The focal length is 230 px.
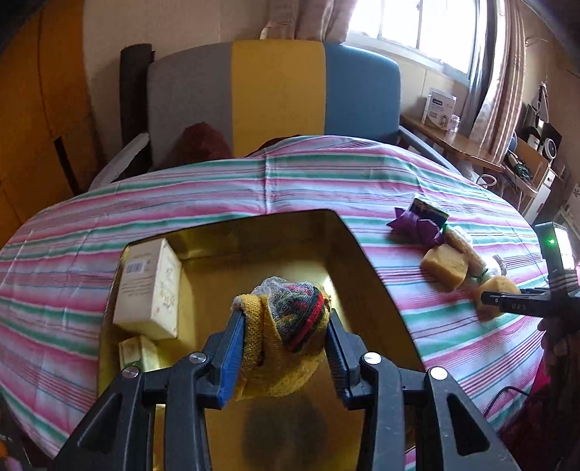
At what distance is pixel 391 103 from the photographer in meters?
0.86

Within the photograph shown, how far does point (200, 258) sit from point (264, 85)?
2.622 feet

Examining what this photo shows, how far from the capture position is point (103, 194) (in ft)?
1.34

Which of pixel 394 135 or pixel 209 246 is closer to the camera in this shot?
pixel 209 246

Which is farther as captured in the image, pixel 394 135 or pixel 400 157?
pixel 394 135

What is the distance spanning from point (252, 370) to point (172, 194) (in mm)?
395

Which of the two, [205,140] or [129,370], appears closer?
[129,370]

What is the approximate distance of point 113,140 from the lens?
3.234 feet

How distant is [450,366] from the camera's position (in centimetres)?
18.9

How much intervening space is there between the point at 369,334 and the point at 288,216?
169 millimetres

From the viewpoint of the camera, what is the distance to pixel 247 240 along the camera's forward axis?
293 millimetres

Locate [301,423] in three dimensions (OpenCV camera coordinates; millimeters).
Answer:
(11, 167, 155)

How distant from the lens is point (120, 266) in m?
0.21

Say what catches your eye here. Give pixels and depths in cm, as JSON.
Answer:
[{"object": "gold-lined box", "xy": [349, 246], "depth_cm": 26.3}, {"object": "striped table", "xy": [327, 186], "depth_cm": 43.6}]

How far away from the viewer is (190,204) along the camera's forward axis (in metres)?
0.38

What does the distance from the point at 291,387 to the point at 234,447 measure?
0.12 meters

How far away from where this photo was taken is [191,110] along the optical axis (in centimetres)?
78.8

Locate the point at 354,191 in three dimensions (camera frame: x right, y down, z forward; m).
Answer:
(0.126, -0.087, 0.434)
